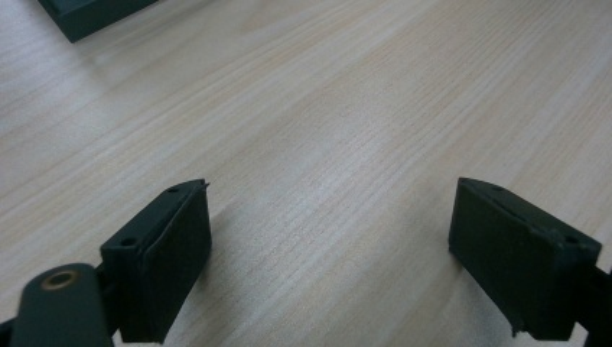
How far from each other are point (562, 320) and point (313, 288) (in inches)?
2.38

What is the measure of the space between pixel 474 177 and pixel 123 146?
0.14m

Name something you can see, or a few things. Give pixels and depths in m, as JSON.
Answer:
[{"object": "basket", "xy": [90, 15], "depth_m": 0.148}]

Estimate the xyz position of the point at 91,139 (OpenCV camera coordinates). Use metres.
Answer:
(-0.085, -0.014, 0.123)

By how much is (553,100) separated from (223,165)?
144 millimetres

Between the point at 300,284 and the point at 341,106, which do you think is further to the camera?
the point at 341,106

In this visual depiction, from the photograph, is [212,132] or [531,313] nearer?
[531,313]

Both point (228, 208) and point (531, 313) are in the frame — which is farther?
point (228, 208)

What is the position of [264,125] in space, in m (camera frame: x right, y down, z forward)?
(-0.017, -0.020, 0.128)

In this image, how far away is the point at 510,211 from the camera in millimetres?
71

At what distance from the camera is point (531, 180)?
0.12m

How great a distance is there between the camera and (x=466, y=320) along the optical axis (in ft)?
0.31

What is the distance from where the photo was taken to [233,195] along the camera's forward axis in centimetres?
11.2

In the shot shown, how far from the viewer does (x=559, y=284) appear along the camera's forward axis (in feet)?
0.20

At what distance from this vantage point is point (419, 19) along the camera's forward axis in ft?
0.53

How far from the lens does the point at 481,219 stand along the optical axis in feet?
0.26

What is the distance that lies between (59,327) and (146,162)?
3.43 inches

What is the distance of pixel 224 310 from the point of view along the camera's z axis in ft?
0.31
